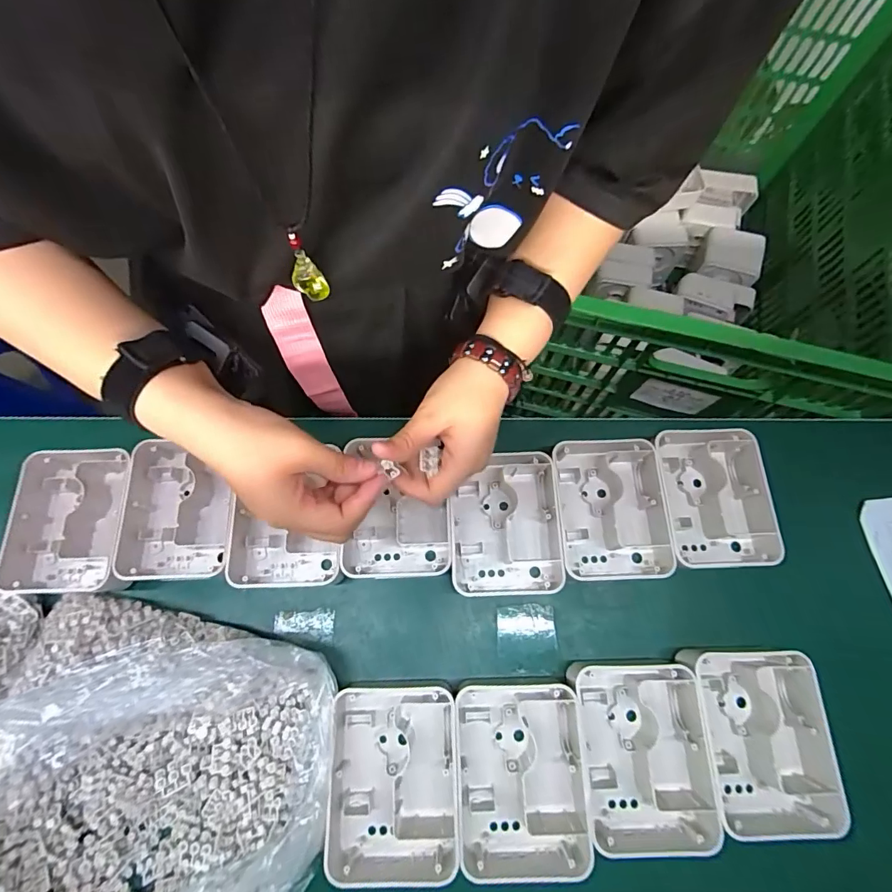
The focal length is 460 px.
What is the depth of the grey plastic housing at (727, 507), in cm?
44.0
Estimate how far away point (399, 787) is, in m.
0.34
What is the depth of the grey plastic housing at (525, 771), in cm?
36.6
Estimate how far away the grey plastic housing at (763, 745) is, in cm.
37.5
